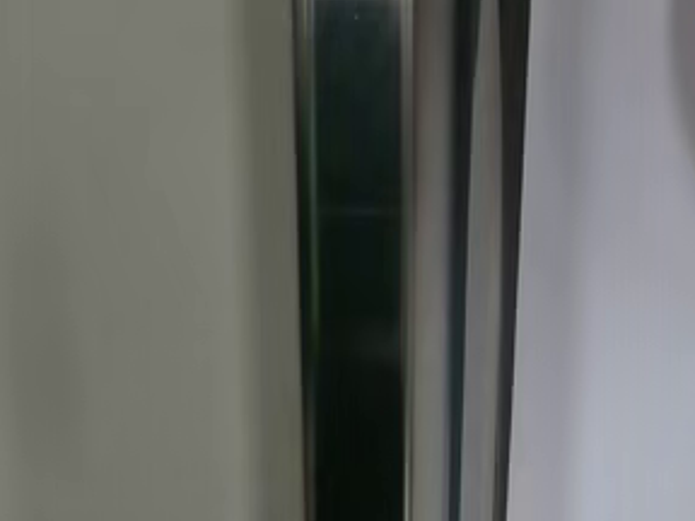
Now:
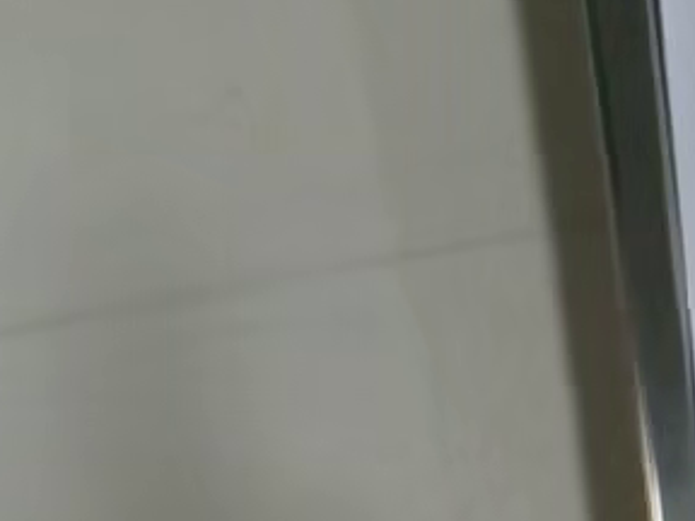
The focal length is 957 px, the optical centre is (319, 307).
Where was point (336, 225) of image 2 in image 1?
out of view
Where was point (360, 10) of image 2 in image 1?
out of view
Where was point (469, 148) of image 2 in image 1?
out of view
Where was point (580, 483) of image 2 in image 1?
out of view
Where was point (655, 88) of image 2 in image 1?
out of view
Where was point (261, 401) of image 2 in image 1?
out of view
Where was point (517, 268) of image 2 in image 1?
out of view
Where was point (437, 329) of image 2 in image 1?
out of view
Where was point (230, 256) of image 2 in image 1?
out of view
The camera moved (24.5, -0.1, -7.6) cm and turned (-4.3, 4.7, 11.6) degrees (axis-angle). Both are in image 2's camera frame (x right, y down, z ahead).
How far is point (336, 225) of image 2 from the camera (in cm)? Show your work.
Same point in image 1: out of view, so can't triangulate
Estimated depth ≈ 21.6 cm
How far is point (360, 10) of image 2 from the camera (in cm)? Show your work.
Same point in image 1: out of view, so can't triangulate
Estimated depth ≈ 20.0 cm
